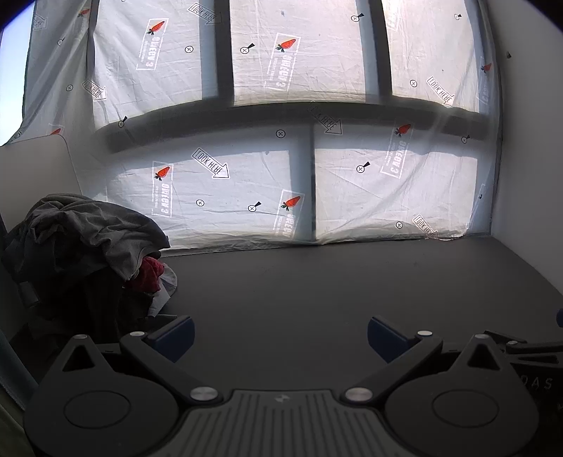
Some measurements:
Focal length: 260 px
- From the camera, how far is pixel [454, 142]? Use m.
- 0.785 metres
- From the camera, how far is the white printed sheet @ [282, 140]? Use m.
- 0.801 metres
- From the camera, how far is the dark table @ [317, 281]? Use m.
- 0.767 metres
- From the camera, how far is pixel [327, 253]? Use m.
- 0.910 metres
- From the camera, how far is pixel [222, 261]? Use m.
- 0.911 metres
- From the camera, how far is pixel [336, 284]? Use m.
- 0.746 metres
